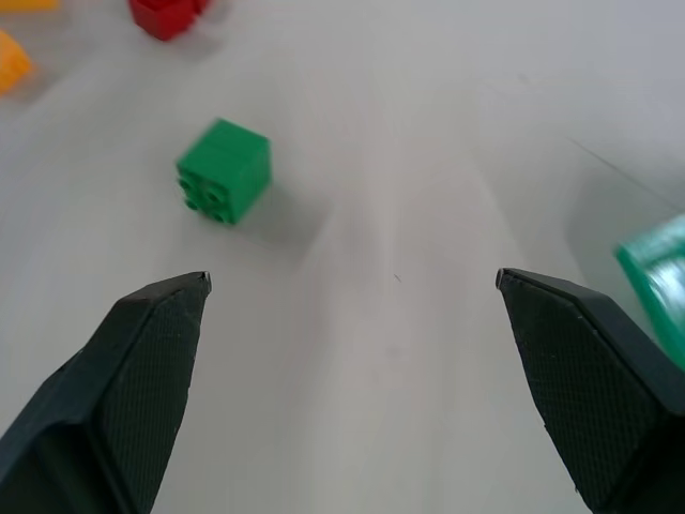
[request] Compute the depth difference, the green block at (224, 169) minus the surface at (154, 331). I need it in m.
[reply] 0.123
